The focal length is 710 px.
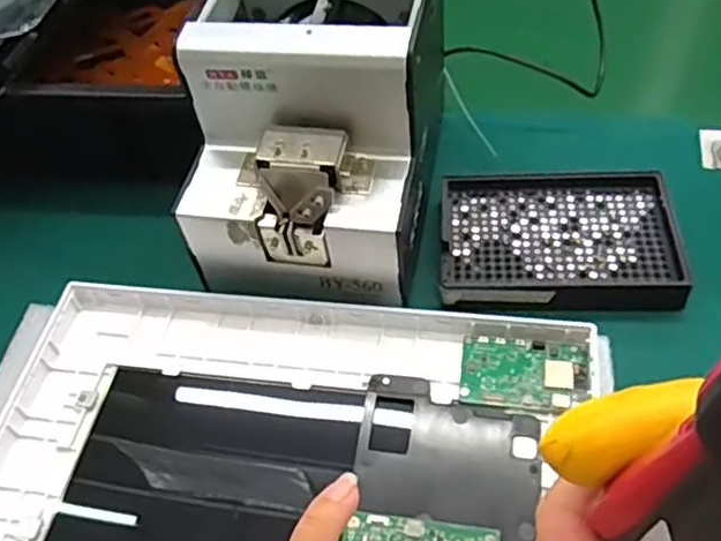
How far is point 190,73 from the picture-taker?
369mm

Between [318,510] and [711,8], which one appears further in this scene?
[711,8]

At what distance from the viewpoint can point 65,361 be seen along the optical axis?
42.1 cm

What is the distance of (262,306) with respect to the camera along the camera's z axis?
16.03 inches

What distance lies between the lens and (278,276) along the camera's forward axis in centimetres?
40.5

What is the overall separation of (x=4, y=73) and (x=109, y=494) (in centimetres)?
98.1

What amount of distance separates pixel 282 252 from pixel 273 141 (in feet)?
0.200

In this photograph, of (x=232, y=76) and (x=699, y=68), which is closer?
(x=232, y=76)

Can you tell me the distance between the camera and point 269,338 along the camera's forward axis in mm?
399

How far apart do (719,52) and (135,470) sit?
3.649 ft

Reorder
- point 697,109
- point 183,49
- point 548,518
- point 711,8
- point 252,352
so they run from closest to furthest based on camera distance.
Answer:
point 548,518
point 183,49
point 252,352
point 711,8
point 697,109

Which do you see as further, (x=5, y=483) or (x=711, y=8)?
(x=711, y=8)

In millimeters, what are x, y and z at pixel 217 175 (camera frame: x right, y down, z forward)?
(-80, -53, 394)

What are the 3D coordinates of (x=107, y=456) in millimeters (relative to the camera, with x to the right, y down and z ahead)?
(-434, 319, 1216)

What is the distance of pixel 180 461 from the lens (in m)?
1.269

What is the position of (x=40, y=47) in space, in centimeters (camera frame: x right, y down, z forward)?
(-23.1, -16.1, 50.5)

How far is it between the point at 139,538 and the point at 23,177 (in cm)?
90.9

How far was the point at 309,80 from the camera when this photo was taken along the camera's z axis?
0.367 meters

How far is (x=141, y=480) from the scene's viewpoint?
4.108 feet

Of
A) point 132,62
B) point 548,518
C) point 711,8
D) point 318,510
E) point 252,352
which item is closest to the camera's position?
point 548,518

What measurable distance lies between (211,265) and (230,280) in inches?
0.59

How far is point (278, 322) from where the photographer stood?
1.350 feet

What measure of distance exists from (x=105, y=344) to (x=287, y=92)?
7.28 inches
